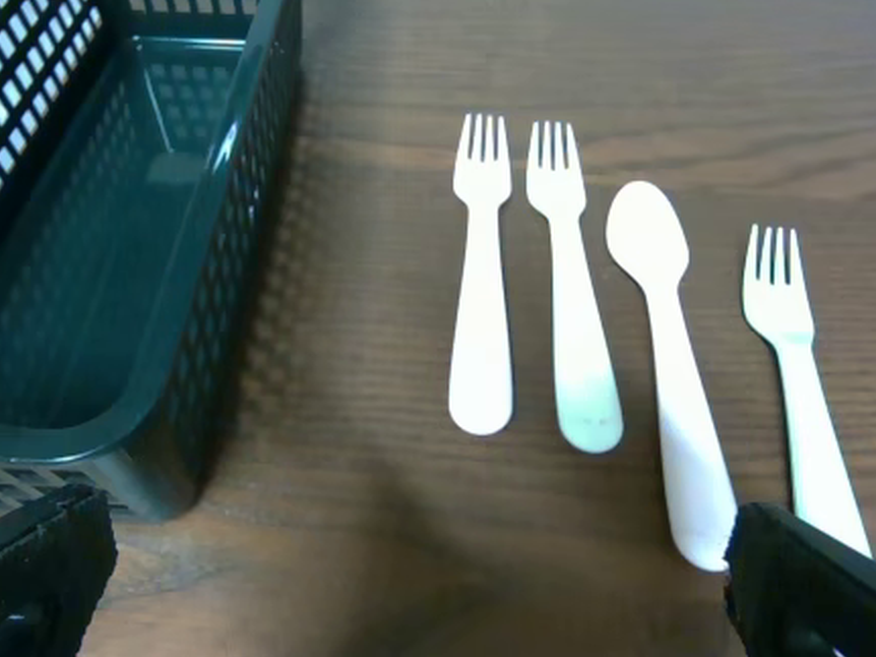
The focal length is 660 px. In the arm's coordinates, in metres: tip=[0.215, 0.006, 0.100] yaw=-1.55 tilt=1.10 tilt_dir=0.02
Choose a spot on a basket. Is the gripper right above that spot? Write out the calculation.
Basket: pixel (76, 226)
Where the gripper would land: below the picture
Offset right in the picture ≈ -0.145 m
Offset up in the picture ≈ 0.167 m
Picture right, in the arm's axes = (cos(yaw), sin(yaw)) = (cos(-1.55), sin(-1.55)) = (0.021, -1.000)
Picture up, in the arm's axes = (-sin(yaw), cos(yaw)) = (1.000, 0.021)
Move = offset right × picture right + offset up × picture up = -0.145 × (0.021, -1.000) + 0.167 × (1.000, 0.021) = (0.164, 0.149) m
Goal = tip + move = (0.215, 0.006) + (0.164, 0.149) = (0.379, 0.155) m
Distance to move = √(0.164² + 0.149²) = 0.222 m
Lined up (within 0.02 m)? 0.222 ≥ 0.02, so no
